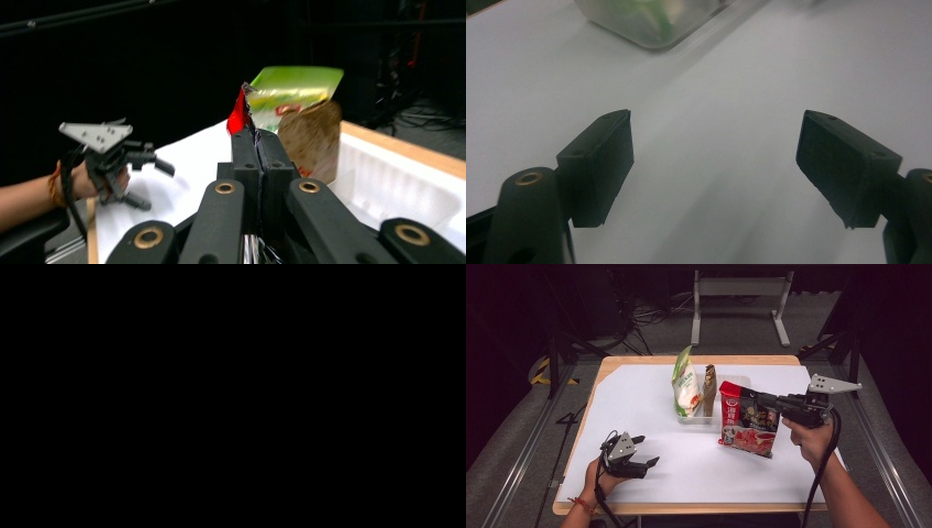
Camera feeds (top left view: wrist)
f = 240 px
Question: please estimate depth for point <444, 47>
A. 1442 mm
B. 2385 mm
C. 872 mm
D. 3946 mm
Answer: A

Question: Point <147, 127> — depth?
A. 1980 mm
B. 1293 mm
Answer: B

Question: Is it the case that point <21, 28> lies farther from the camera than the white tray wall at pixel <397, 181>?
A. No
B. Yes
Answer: B

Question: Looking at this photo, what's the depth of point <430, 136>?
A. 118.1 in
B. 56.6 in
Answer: B

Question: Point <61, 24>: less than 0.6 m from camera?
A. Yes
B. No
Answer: B

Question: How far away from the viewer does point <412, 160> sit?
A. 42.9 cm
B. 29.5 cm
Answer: A

